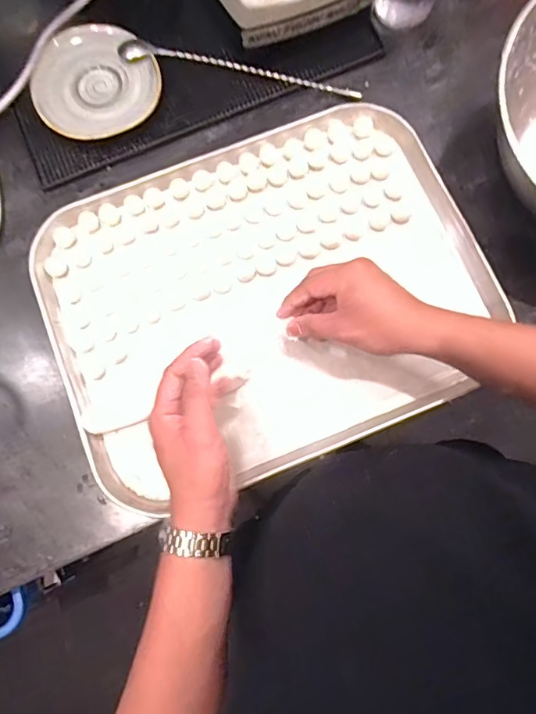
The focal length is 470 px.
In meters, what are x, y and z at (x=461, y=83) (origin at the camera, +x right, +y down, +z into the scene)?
(0.236, -0.334, 0.578)

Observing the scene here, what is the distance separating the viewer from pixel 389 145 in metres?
0.558

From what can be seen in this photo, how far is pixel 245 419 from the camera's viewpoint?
50.4 centimetres

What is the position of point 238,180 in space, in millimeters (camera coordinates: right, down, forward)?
(-34, -206, 550)

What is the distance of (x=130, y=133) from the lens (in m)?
0.567

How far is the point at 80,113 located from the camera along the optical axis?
0.562m

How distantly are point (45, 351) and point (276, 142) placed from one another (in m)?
0.357

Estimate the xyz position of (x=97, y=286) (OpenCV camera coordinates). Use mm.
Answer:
(-196, -81, 542)

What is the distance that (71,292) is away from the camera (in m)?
0.533

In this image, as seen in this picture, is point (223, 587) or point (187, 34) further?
point (187, 34)

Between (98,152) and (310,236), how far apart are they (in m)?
0.271

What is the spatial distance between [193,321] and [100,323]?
0.104m

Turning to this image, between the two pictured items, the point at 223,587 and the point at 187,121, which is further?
the point at 187,121

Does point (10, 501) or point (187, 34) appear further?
point (187, 34)

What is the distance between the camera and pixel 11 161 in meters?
0.560

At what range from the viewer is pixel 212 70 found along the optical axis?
1.851ft

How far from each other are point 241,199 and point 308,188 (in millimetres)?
79

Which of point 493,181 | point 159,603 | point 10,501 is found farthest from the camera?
point 493,181

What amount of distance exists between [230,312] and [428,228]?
245 mm

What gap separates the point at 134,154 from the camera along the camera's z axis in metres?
0.565

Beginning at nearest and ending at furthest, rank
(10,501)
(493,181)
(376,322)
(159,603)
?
(159,603), (376,322), (10,501), (493,181)

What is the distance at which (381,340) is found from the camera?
0.423 m

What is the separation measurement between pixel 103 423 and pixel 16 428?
9.8cm
